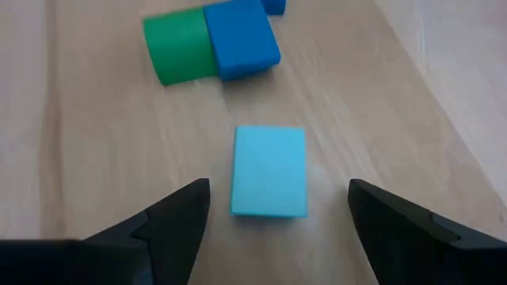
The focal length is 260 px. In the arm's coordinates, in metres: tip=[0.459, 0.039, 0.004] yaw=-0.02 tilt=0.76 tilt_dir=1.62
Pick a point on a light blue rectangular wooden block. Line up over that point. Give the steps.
Light blue rectangular wooden block: at (269, 171)
Going straight down, the gripper lands at: (280, 187)
Gap right in the picture ≈ -0.005 m
Gap up in the picture ≈ 0.004 m
Picture right, in the arm's axes = (cos(yaw), sin(yaw)) = (cos(-0.02), sin(-0.02)) = (1.000, -0.020)
Picture up, in the arm's axes = (-sin(yaw), cos(yaw)) = (0.020, 1.000)
Move = gap right × picture right + gap up × picture up = -0.005 × (1.000, -0.020) + 0.004 × (0.020, 1.000) = (-0.005, 0.004) m
New position = tip + move = (0.459, 0.039) + (-0.005, 0.004) = (0.454, 0.043) m
Distance to move = √((-0.005)² + 0.004²) = 0.006 m
Already lined up (within 0.02 m)? 0.006 < 0.02, so yes
